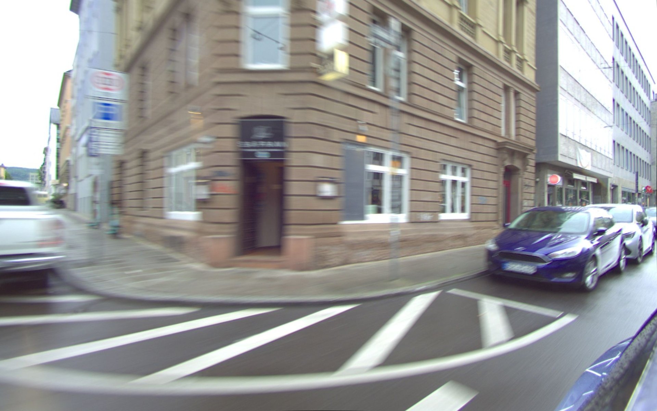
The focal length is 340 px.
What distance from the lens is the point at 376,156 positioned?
932 centimetres

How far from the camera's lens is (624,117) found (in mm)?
29672

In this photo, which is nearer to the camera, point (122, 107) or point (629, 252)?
point (122, 107)

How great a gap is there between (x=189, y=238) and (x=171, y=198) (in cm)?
235

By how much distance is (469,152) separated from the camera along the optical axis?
11.3 m

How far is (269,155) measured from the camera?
23.8 ft

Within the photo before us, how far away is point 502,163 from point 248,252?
10168 millimetres

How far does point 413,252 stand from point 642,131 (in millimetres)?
42388

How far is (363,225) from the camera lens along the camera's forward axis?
7.99 meters

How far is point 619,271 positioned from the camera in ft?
24.9

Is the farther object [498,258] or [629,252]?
[629,252]

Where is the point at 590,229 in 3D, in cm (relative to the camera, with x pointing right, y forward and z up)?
(503, 642, -51)

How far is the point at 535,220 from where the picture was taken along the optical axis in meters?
8.15

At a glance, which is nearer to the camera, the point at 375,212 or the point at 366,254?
the point at 366,254

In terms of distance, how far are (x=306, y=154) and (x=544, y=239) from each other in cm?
475

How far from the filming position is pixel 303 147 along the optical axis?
7.03 metres

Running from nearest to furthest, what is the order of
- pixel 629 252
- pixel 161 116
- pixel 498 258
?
pixel 498 258 < pixel 629 252 < pixel 161 116

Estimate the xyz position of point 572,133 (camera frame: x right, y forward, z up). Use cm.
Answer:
(1322, 1805, 348)

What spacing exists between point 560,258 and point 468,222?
5.52 metres

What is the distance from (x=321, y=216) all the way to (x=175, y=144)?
15.4ft

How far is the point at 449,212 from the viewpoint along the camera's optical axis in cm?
1075

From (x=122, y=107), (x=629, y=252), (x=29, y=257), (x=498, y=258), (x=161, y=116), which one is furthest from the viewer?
(x=161, y=116)

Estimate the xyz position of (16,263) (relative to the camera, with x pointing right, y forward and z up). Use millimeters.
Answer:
(-4358, 4809, -842)
